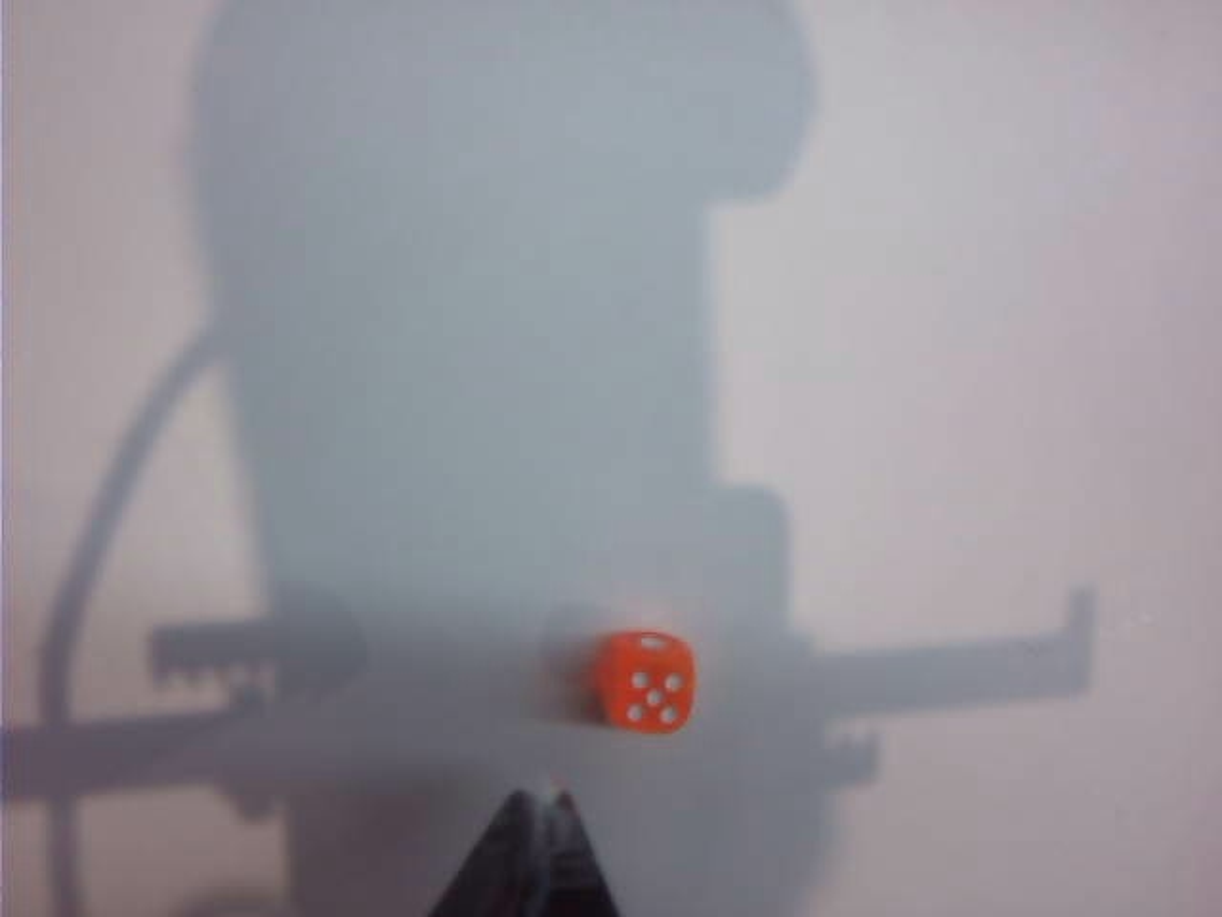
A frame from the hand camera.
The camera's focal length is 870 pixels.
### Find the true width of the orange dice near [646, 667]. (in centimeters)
1.5 centimeters.

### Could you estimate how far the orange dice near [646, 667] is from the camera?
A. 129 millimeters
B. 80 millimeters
A

